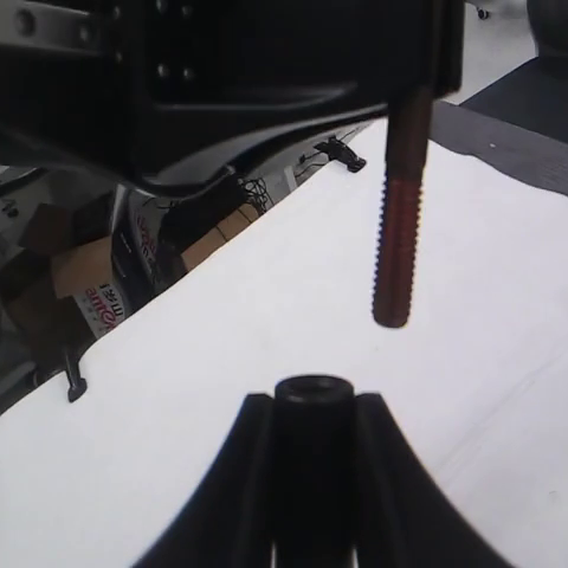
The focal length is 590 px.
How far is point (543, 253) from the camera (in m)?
0.445
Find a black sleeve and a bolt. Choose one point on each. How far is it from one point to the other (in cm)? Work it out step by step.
Black sleeve: pixel (315, 393), depth ≈ 10.2 cm
Bolt: pixel (397, 224), depth ≈ 10.3 cm
Difference across the image ≈ 3.3 cm
Depth difference = 10.3 - 10.2 = 0.1 cm
Distance = √(difference across the image² + depth difference²) = √(3.3² + 0.1²) = 3.3 cm
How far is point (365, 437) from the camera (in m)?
0.100
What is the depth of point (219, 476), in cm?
9.1
